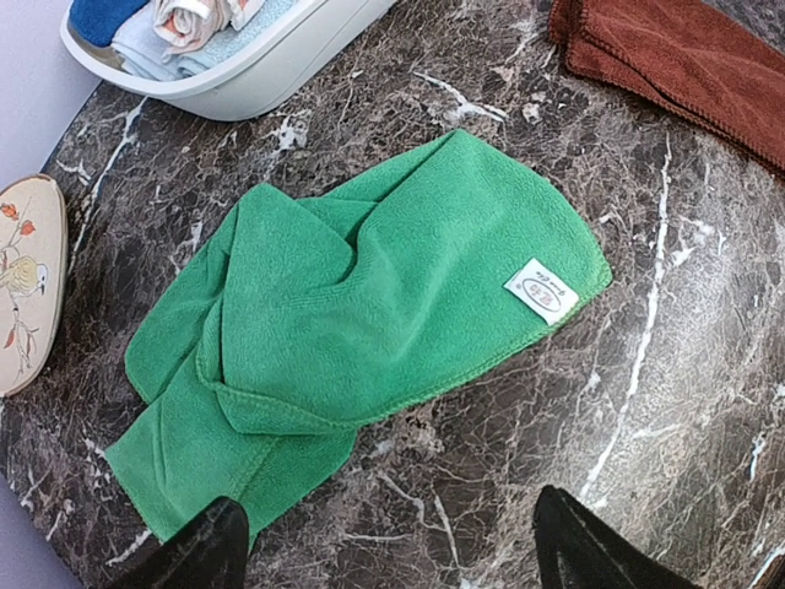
Operator: Determine the length of the white tag.
a: 0.123 m b: 0.034 m c: 0.065 m
Robot: b
Operator: What's the as-the-crow-flies distance from the green towel seen at (328, 313) to the white tag seen at (535, 285)?
a: 0.111 m b: 0.238 m
Robot: a
